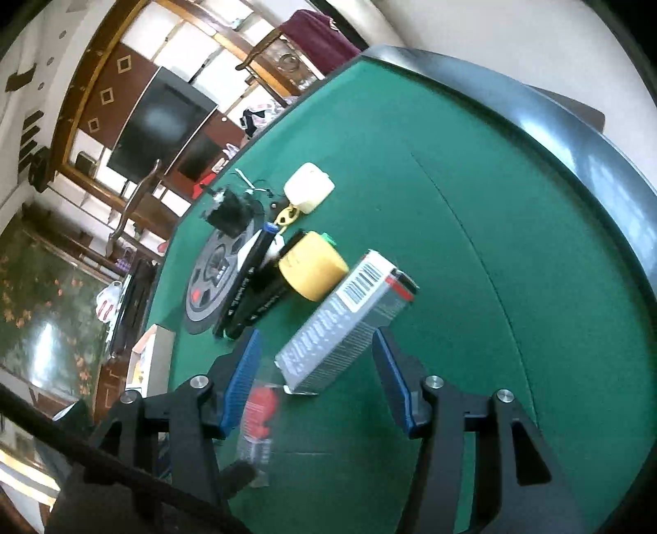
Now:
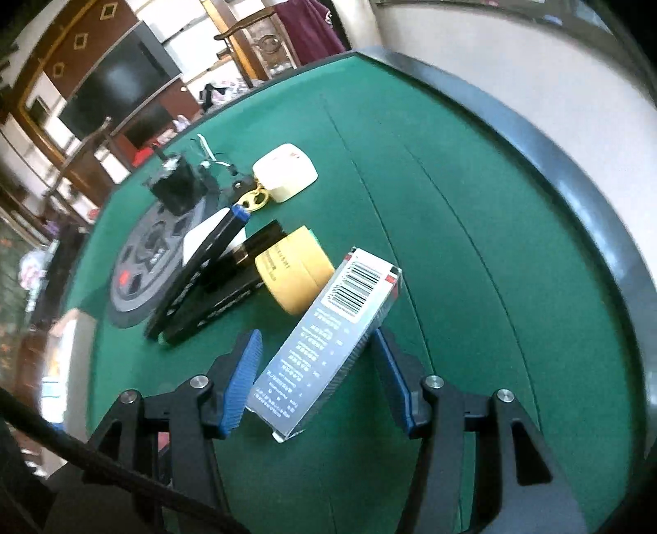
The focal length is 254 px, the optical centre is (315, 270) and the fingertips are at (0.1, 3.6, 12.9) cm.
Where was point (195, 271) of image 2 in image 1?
[244, 278]
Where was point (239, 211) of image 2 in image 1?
[269, 227]
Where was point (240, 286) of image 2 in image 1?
[278, 285]
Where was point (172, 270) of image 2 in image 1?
[232, 282]
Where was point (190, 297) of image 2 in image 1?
[245, 298]
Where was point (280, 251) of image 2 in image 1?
[296, 252]
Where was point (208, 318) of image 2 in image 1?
[258, 312]
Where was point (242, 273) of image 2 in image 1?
[278, 275]
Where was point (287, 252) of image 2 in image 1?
[300, 252]
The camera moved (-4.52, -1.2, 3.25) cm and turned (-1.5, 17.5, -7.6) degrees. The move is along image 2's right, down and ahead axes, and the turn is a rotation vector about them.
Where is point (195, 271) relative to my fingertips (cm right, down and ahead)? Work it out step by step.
Match in image 1: (244, 278)
Lens distortion: too large to triangulate
Depth by eye ≈ 16.1 cm
Right of the camera ≈ -8.2 cm
Down from the camera ≈ 0.1 cm
Offset = (right, down, depth) - fingertips = (-8.2, 0.1, 16.1) - (0.1, 3.6, 12.9) = (-8.3, -3.5, 3.2) cm
If I closed now, would that point be between the fingertips? no
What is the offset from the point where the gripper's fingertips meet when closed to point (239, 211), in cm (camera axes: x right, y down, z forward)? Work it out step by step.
Match in image 1: (269, 227)
Lens distortion: small
Corrected for the turn = (269, 227) rotated by (1.5, -17.5, 7.6) degrees = (189, 203)
Disparity in x = 189 - 239 = -50 px
Pixels from centre = 189 - 315 = -126 px
Depth = (focal length · move right - pixels from centre · move ahead) / disparity = (254 · (-4.52) - (-126) · 3.25) / (-50) = (-1148.08 - (-409.5)) / (-50) = -738.58 / (-50) = 14.8 cm
Right of the camera ≈ -4.6 cm
Down from the camera ≈ -3.6 cm
Offset = (right, down, depth) - fingertips = (-4.6, -3.6, 14.8) - (0.1, 3.6, 12.9) = (-4.7, -7.2, 1.9) cm
If I closed now, would that point be between the fingertips? no
